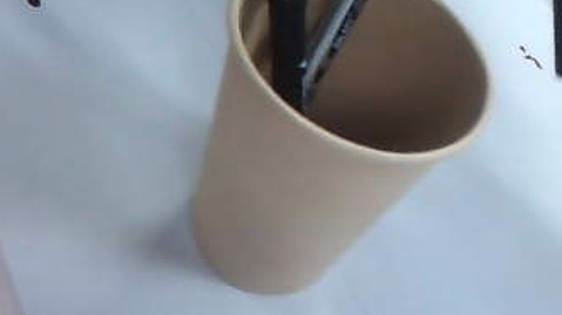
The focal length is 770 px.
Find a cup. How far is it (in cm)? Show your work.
Position in the image: (295, 185)
Edge pixels: (216, 110), (452, 155)
Size in pixels = sqrt((452 - 216)**2 + (155 - 110)**2) = 240 px
True size ~ 6.5 cm
Distance = focal length * true size / size in pixels = 770 * 6.5 / 240 = 20.9 cm
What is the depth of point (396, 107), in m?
0.25
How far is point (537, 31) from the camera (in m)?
0.41
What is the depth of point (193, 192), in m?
0.27
